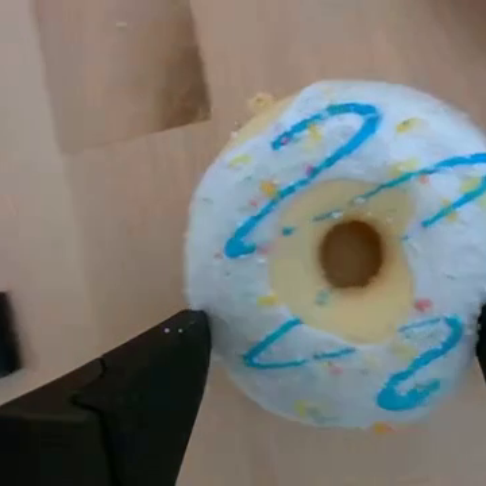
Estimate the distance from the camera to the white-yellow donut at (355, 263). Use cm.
11 cm
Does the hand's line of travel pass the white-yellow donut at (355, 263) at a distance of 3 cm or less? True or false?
True
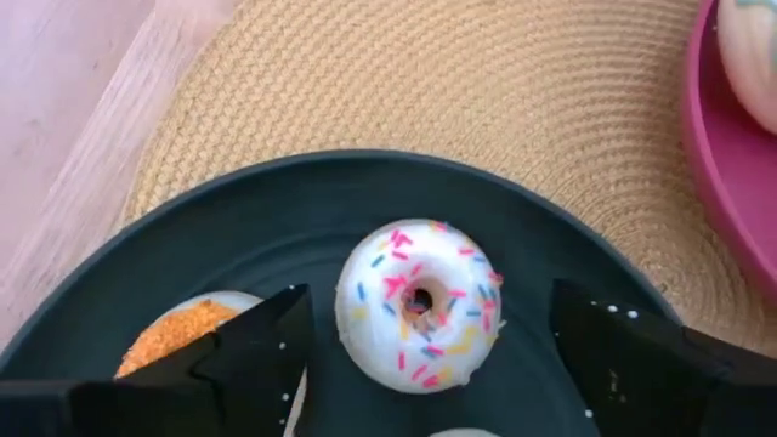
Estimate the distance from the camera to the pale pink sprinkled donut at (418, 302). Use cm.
12 cm
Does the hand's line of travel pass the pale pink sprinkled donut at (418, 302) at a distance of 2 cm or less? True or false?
True
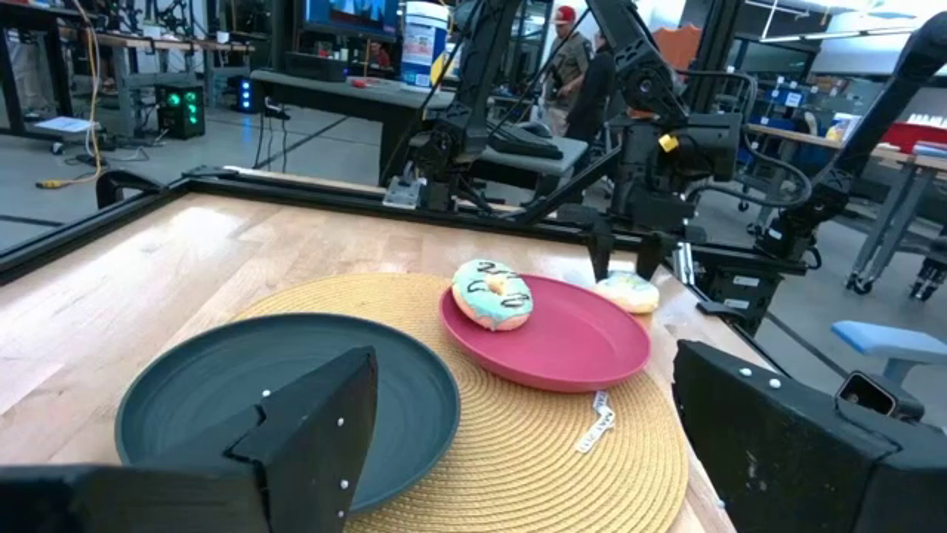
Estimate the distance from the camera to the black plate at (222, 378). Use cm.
32 cm
